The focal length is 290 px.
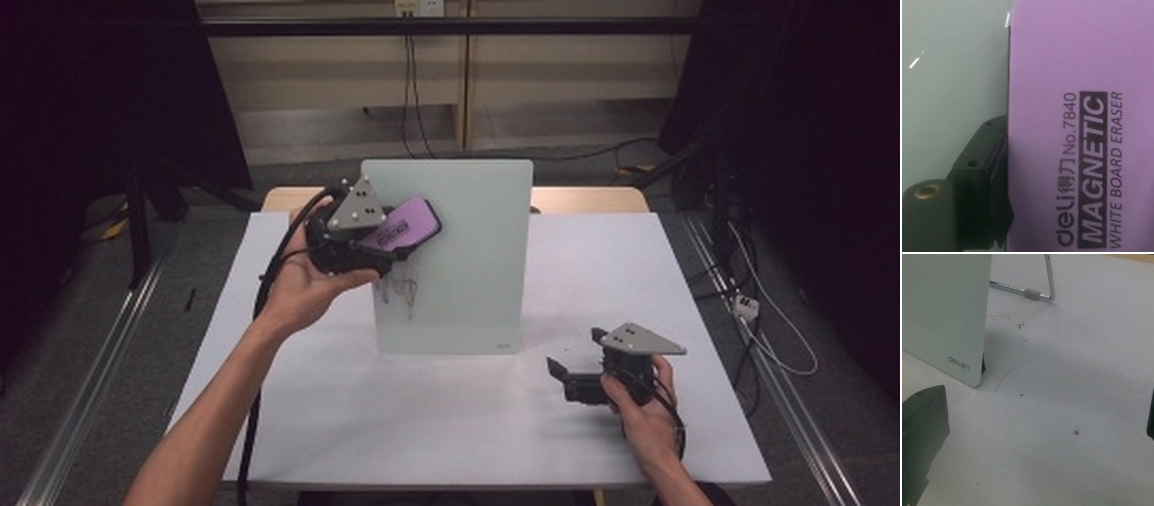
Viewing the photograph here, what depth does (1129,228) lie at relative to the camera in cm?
8.4

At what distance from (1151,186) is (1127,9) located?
5.4 cm

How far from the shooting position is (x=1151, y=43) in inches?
3.40

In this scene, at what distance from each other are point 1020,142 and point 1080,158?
0.060 feet

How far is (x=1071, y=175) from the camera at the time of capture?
85 mm

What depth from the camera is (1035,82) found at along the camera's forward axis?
0.285ft

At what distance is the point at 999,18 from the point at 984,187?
0.244ft

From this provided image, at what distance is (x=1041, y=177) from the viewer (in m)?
0.085

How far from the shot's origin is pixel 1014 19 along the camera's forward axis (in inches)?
3.46

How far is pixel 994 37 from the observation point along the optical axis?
11.6 centimetres

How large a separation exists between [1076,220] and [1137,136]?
3.0cm

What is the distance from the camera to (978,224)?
74mm

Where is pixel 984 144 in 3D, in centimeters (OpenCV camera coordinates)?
(-1.1, 0.5, 8.1)

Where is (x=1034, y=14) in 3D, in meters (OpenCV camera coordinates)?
(0.002, -0.034, 0.088)

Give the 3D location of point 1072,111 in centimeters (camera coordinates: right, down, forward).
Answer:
(1.3, -0.4, 8.6)

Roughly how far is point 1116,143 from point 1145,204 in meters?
0.020

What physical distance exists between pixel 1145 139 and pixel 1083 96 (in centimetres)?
2.3

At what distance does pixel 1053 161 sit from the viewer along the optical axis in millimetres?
85
